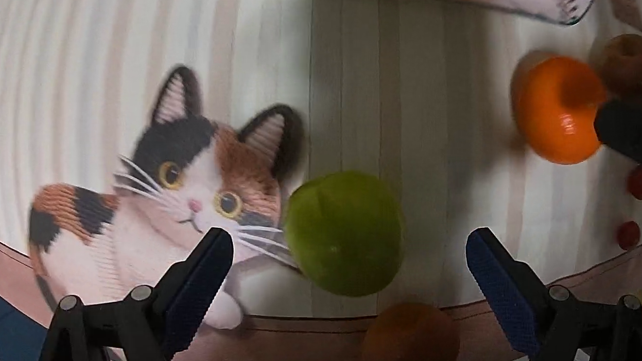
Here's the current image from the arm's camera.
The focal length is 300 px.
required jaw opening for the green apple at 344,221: 0.048 m.
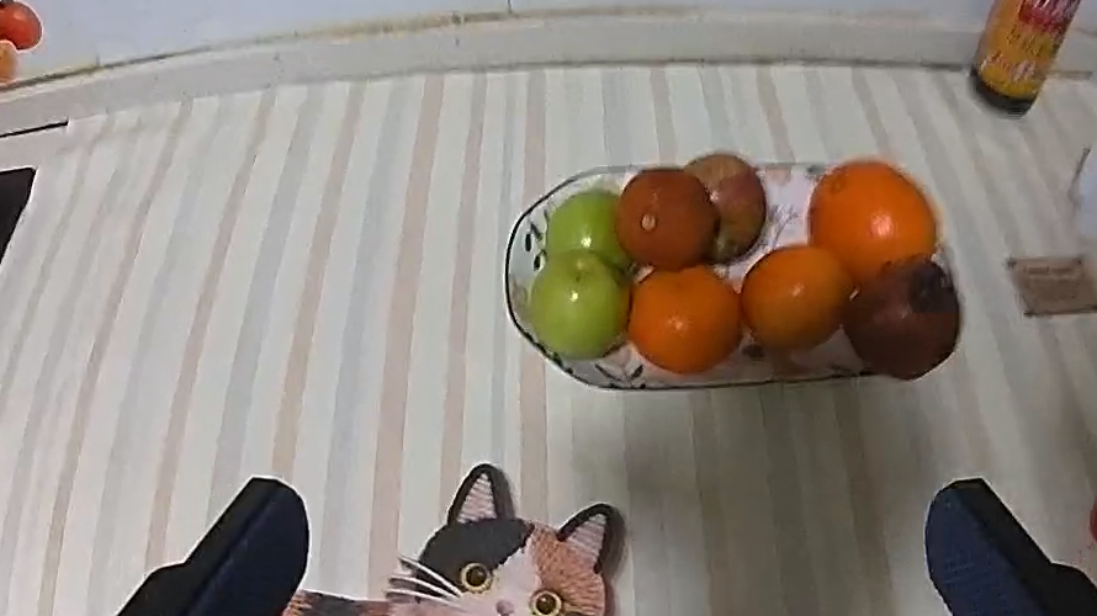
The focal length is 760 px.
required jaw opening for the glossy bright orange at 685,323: 0.060 m.
